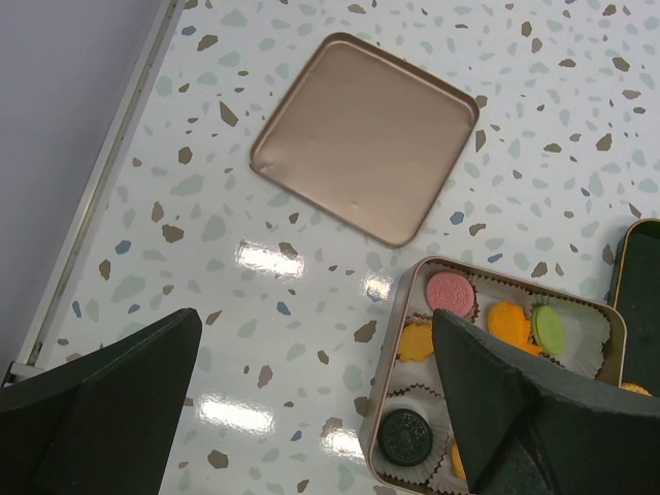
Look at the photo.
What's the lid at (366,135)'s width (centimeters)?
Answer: 18.8 centimeters
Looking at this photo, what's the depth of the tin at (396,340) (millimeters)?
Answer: 329 millimeters
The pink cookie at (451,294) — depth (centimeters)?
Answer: 35.9 centimeters
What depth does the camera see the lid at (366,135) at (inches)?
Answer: 16.4 inches
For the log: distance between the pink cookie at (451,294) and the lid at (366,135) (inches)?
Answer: 7.2 inches
